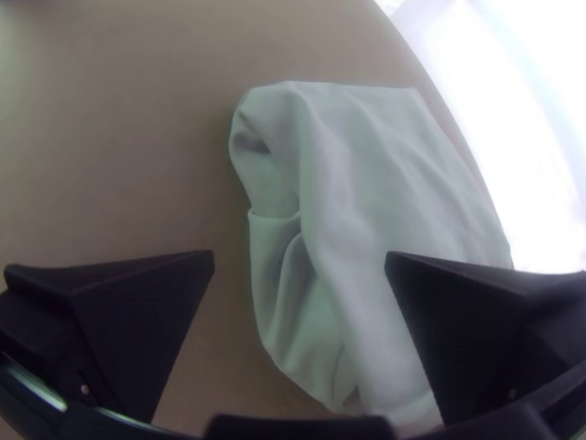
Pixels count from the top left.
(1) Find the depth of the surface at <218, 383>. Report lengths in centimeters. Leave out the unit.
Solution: 16
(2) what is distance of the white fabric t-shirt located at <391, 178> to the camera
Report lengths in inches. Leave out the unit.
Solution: 7
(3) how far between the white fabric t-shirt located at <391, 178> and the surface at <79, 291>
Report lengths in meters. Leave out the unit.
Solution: 0.19
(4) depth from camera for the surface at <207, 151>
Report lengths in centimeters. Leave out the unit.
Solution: 20
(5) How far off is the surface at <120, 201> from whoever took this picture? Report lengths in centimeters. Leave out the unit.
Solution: 16
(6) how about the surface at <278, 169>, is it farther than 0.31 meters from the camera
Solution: No.
